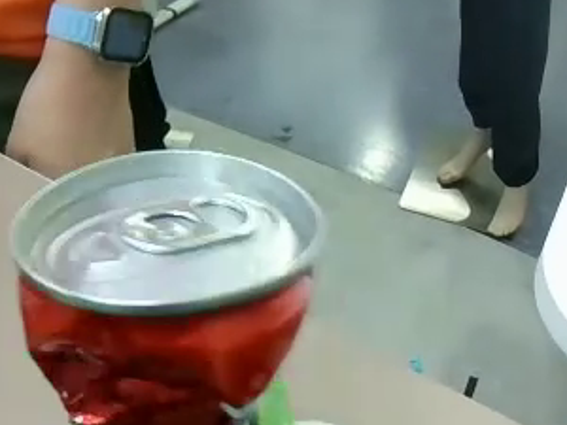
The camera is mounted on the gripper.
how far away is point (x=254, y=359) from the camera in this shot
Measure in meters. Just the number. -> 0.089
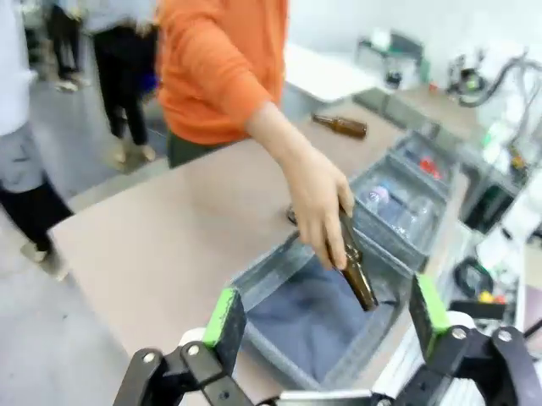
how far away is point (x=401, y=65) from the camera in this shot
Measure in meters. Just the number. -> 1.912
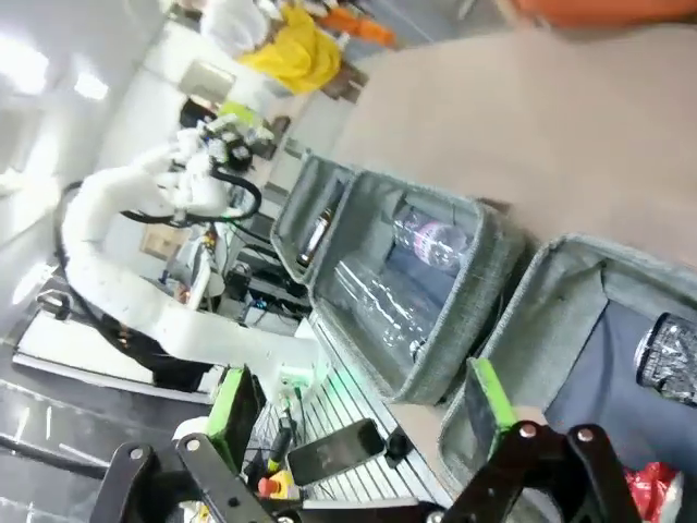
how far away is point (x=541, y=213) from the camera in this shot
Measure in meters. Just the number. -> 0.396
